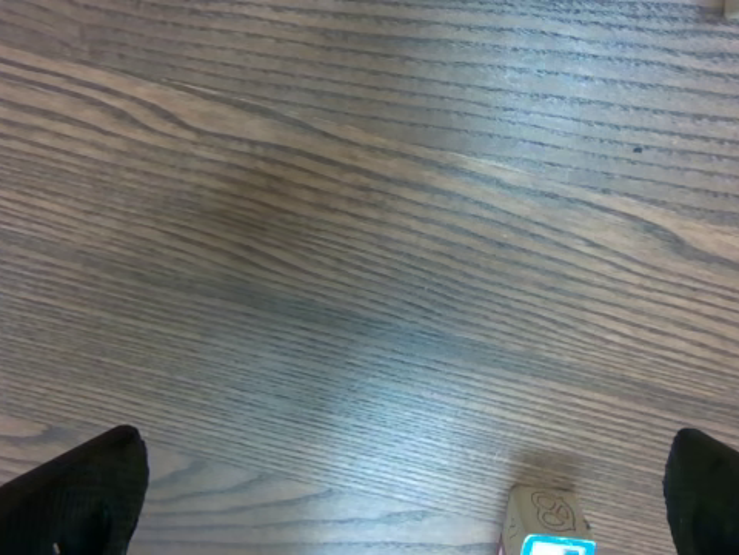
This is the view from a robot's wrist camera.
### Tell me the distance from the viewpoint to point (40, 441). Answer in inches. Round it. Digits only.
10

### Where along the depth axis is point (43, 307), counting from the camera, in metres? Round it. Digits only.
0.22

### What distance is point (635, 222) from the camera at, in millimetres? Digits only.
192

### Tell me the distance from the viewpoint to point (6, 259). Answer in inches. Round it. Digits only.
9

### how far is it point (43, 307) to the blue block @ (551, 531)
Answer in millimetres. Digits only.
238

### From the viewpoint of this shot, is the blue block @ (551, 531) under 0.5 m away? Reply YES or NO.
YES

